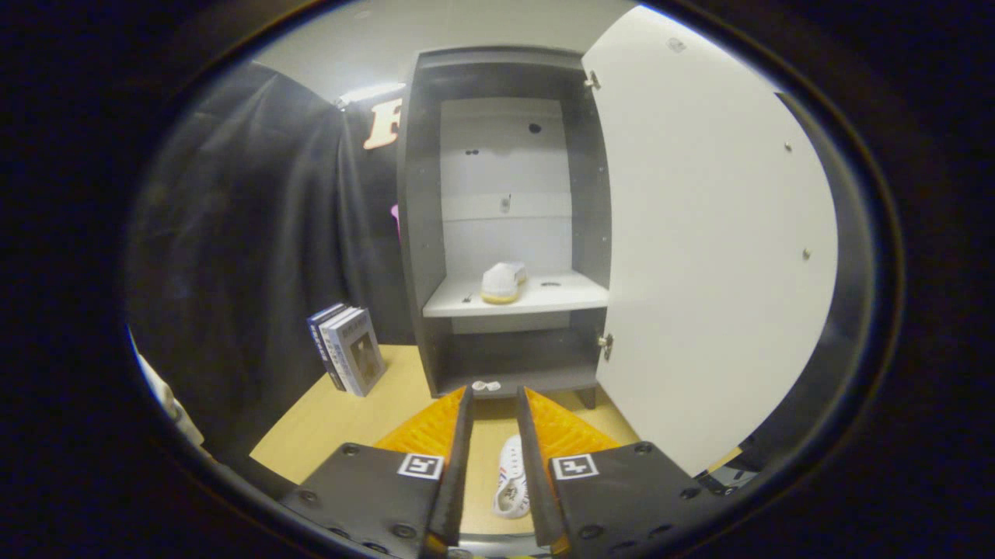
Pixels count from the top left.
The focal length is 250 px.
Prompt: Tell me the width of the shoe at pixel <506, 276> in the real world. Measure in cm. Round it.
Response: Looks like 7 cm.

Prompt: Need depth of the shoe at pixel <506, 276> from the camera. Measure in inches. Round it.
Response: Roughly 17 in.

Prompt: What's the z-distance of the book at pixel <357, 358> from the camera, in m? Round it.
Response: About 0.59 m.

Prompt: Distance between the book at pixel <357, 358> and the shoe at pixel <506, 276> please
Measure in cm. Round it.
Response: approx 50 cm

